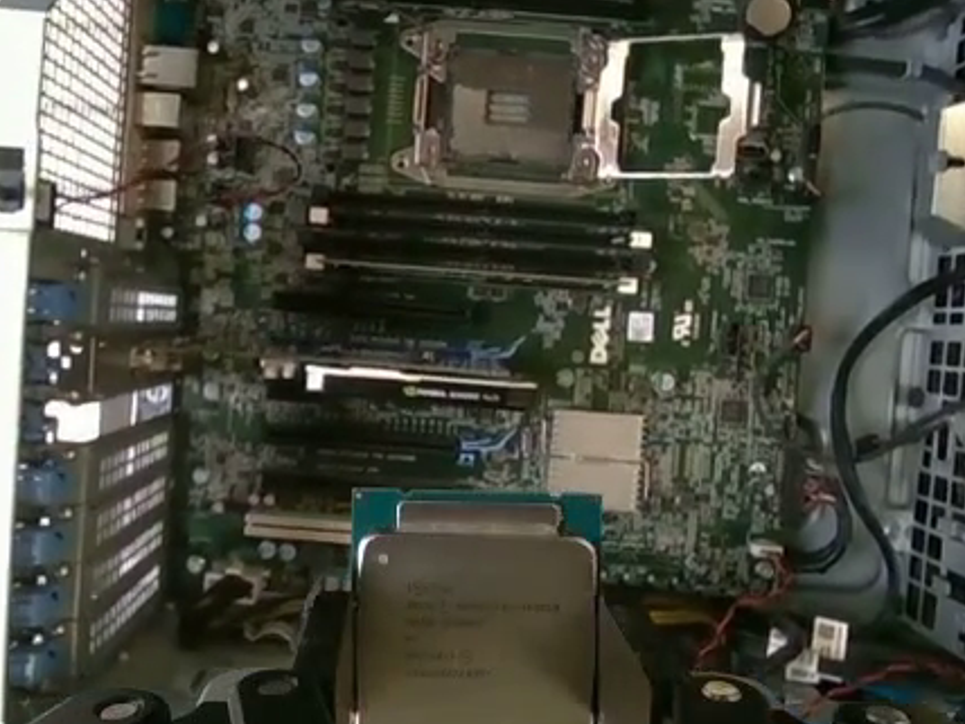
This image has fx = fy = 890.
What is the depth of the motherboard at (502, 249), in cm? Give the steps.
Physical size ≈ 30.1 cm
Opposite edges: (147, 240), (805, 257)
Apparent size = √((805 - 147)² + (257 - 240)²) = 658 px
Distance = focal length · physical size / apparent size = 890 · 30.1 / 658 = 40.7 cm
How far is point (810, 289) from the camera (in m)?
0.424
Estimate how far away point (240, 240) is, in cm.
41.0
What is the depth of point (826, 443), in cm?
42.0
